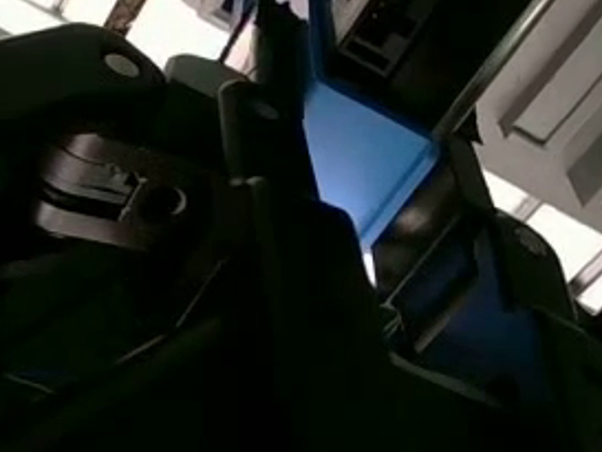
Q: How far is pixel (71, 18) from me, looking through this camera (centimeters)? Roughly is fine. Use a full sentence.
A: Along the camera's viewing axis, pixel (71, 18) is 29 centimeters out.
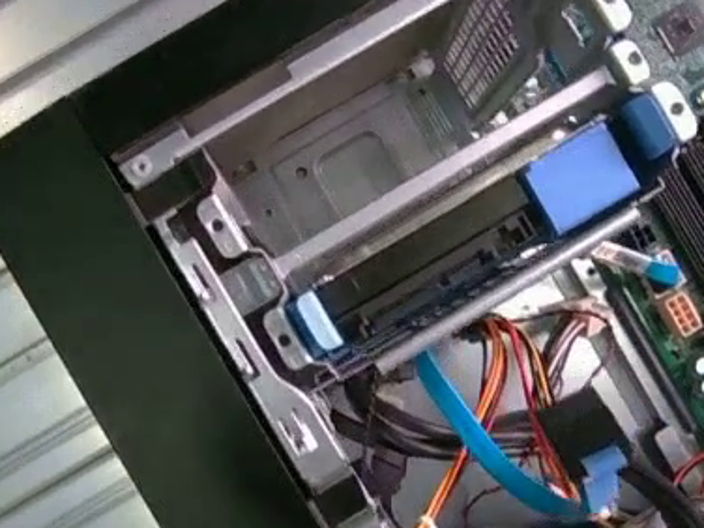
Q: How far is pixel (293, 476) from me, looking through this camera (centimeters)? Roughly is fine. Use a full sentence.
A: Along the camera's viewing axis, pixel (293, 476) is 19 centimeters out.
